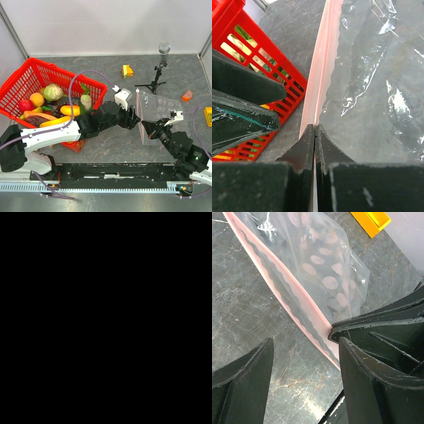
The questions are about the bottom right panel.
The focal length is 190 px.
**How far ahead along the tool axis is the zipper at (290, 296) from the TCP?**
Approximately 4.2 centimetres.

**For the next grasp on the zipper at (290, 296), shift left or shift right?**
Left.

